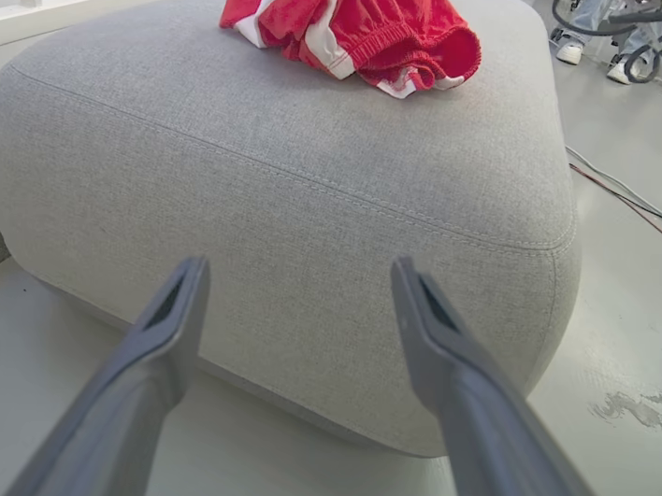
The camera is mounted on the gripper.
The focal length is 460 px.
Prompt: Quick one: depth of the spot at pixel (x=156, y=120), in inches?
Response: Estimated at 13.1 in.

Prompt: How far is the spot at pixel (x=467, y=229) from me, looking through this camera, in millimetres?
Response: Somewhere near 318 mm.

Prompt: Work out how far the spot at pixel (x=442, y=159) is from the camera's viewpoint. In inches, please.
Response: Depth: 13.4 in.

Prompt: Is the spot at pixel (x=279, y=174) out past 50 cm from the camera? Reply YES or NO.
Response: NO

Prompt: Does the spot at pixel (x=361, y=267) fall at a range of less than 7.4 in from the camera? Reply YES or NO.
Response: NO

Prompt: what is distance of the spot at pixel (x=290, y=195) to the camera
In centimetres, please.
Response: The camera is 32.0 cm from the spot at pixel (x=290, y=195).

